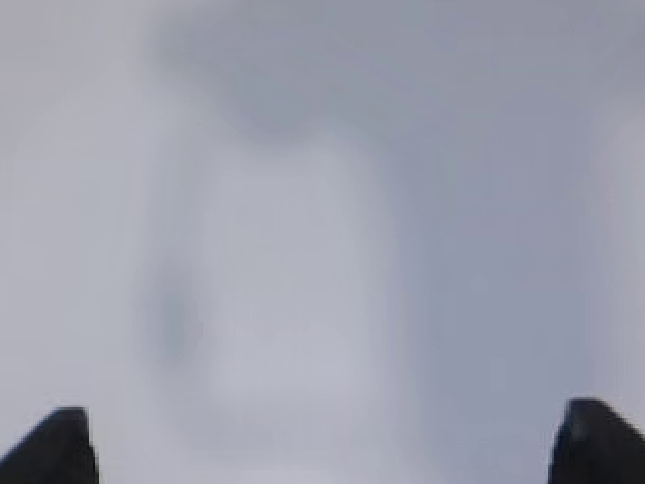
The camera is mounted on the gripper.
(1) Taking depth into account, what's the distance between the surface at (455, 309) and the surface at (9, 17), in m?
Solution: About 0.174 metres.
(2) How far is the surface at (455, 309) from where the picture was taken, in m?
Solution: About 0.330 metres.
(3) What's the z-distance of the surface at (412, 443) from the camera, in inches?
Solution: About 13.1 inches.
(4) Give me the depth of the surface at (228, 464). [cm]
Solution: About 33.6 centimetres.
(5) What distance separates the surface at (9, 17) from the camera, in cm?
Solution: About 33.1 centimetres.
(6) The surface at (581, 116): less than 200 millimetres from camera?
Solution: No.
